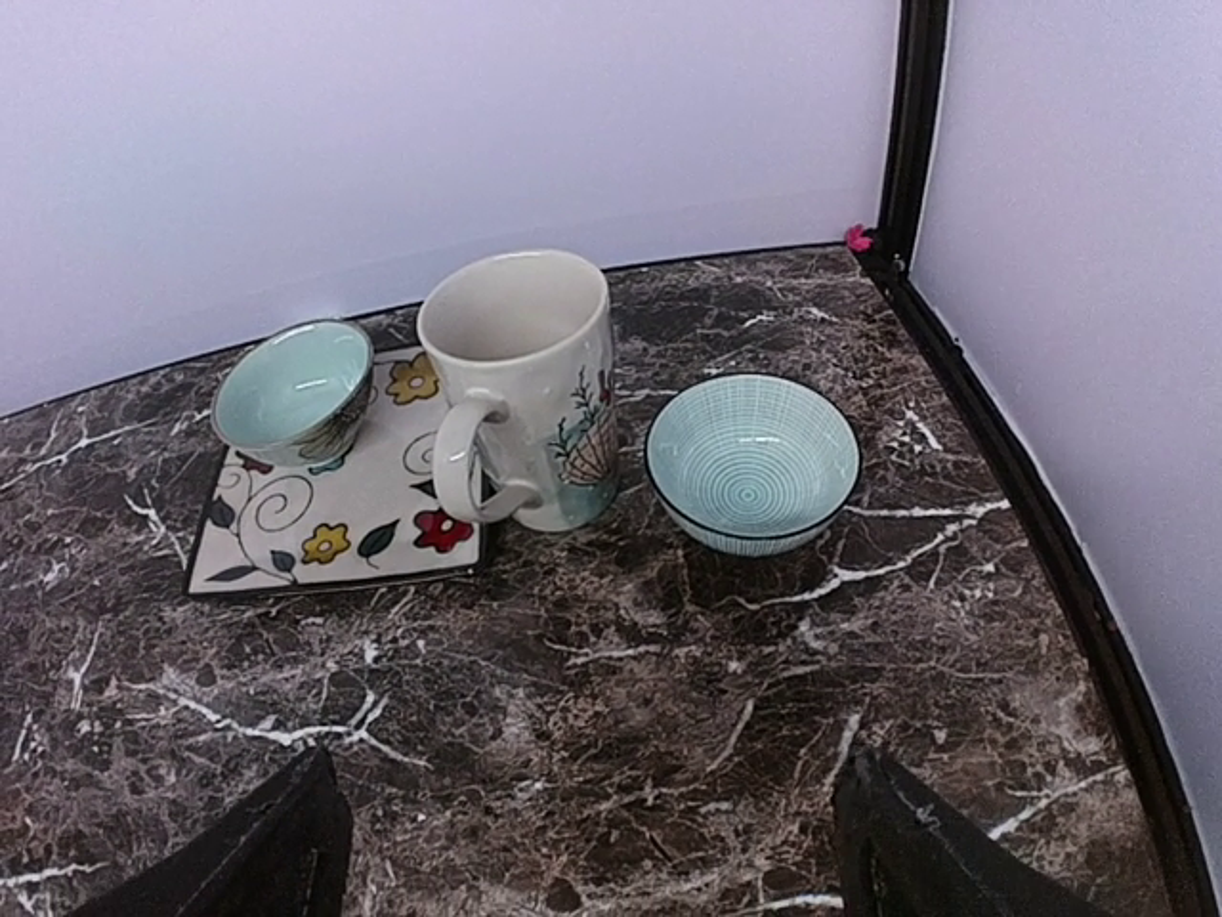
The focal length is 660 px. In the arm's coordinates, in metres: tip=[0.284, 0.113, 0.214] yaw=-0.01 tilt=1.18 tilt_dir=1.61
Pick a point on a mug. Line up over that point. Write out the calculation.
Mug: at (516, 329)
Spot straight below the gripper: (654, 888)
Gap right in the picture ≈ -0.056 m
Gap up in the picture ≈ 0.257 m
Picture right, in the arm's axes = (cos(yaw), sin(yaw)) = (cos(-0.01), sin(-0.01)) = (1.000, -0.010)
Picture up, in the arm's axes = (-sin(yaw), cos(yaw)) = (0.010, 1.000)
Move = gap right · picture right + gap up · picture up = -0.056 · (1.000, -0.010) + 0.257 · (0.010, 1.000) = (-0.053, 0.258) m
Goal = tip + move = (0.284, 0.113) + (-0.053, 0.258) = (0.231, 0.371) m
Distance to move = √((-0.053)² + 0.258²) = 0.263 m
Lined up before the move (within 0.02 m)? 0.263 ≥ 0.02, so no
